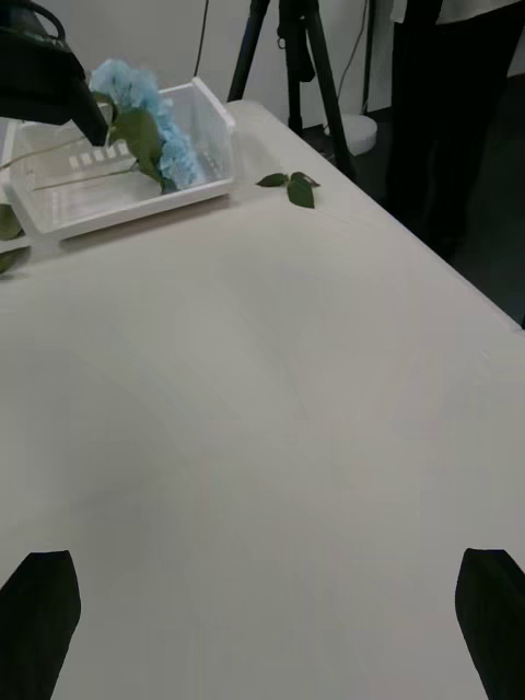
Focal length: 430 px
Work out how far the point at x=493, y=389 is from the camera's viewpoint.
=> approx. 44.5 cm
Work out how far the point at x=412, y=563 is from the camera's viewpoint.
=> approx. 34.8 cm
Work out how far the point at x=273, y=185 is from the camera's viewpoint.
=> approx. 76.4 cm
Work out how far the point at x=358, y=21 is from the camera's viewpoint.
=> approx. 217.8 cm
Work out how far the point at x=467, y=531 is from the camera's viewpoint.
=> approx. 36.0 cm
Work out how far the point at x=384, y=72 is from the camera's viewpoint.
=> approx. 241.4 cm
